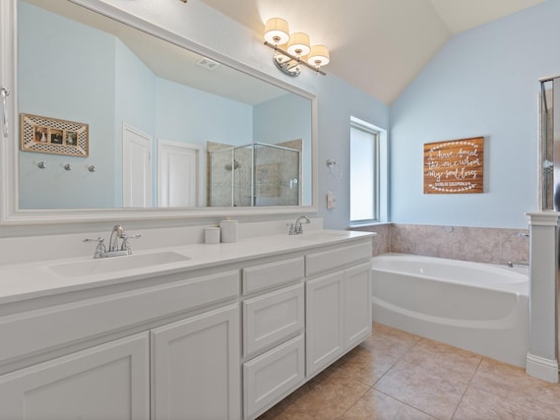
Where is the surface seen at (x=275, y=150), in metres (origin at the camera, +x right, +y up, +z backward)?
(-0.03, 0.45, -2.18)

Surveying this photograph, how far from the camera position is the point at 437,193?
303 centimetres

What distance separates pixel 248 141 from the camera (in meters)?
1.99

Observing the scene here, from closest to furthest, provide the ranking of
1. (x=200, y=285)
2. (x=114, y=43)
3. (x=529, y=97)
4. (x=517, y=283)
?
1. (x=200, y=285)
2. (x=114, y=43)
3. (x=517, y=283)
4. (x=529, y=97)

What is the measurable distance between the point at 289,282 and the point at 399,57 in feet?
8.53

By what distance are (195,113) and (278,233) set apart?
98 centimetres

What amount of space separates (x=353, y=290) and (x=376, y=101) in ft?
7.32

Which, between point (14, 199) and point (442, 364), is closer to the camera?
point (14, 199)

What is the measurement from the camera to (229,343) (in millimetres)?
1219

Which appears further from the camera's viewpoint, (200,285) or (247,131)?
(247,131)

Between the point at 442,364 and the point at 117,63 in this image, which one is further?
the point at 442,364

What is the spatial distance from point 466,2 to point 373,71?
94cm

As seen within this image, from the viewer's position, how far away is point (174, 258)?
4.49ft

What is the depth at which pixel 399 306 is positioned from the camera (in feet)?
8.05

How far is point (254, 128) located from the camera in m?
2.02

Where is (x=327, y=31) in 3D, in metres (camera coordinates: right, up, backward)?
(0.37, 1.39, -2.23)

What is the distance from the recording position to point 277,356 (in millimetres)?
1420

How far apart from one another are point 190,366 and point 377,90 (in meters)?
3.06

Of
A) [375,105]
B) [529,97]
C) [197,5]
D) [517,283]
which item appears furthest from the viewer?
[375,105]

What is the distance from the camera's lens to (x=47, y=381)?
832mm

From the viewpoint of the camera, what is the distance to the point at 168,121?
5.32ft

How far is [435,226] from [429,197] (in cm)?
33

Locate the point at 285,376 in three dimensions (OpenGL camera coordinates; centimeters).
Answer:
(3, -85, -147)
